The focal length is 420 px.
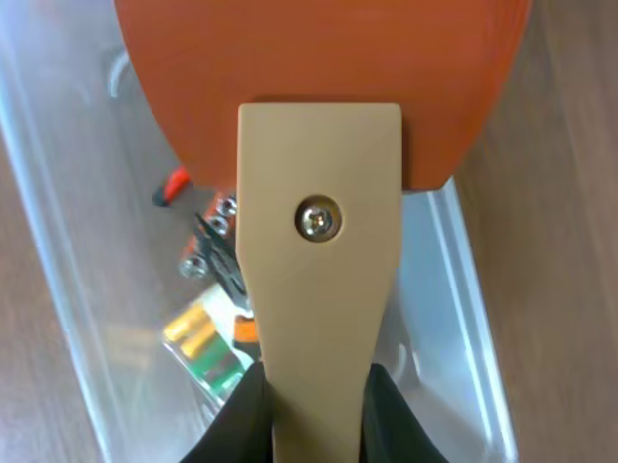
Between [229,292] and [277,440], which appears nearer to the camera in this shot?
[277,440]

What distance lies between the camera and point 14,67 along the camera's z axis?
27.3 centimetres

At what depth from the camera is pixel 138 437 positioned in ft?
0.930

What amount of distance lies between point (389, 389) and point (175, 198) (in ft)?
0.776

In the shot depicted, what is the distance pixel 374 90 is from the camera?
78 millimetres

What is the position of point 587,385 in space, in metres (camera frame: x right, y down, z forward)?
(0.213, 0.118, 0.315)

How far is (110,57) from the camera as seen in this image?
0.278 m

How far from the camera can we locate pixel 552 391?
0.312 metres

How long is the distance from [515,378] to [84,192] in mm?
334

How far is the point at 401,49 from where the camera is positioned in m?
0.075

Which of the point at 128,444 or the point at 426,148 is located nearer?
the point at 426,148

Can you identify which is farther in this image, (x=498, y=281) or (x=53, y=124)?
(x=498, y=281)

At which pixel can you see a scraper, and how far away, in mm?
(319, 193), 80 mm

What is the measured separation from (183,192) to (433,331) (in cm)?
20.1

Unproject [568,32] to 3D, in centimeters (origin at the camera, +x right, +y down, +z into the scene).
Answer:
(19.6, -15.0, 30.9)

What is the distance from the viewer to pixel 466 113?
7.8 cm

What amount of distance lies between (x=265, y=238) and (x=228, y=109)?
0.026m

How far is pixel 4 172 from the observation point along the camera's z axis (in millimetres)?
273
